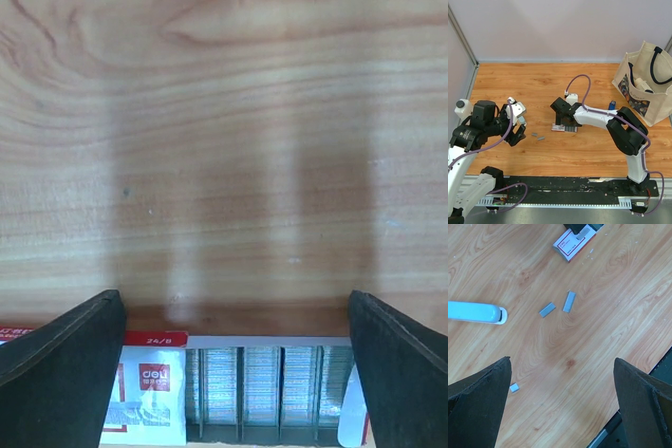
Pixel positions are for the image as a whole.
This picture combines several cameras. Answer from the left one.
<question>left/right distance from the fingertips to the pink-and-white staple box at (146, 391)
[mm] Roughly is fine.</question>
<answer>25 mm to the left</answer>
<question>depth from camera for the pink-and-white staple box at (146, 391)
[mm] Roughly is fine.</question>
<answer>~148 mm</answer>
